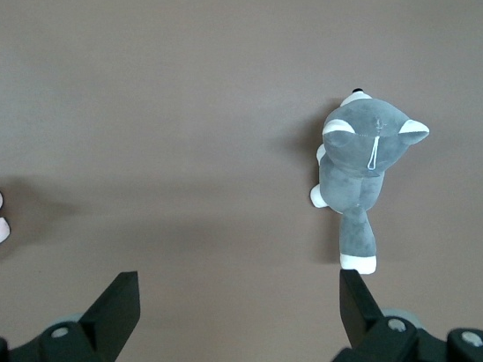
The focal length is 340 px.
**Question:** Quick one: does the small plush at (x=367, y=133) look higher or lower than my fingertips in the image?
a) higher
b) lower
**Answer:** a

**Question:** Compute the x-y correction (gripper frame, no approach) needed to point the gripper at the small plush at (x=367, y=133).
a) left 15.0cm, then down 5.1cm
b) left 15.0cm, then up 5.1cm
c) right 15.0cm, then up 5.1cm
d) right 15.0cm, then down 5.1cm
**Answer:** c

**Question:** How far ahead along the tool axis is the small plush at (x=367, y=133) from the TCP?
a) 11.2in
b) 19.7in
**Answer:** a

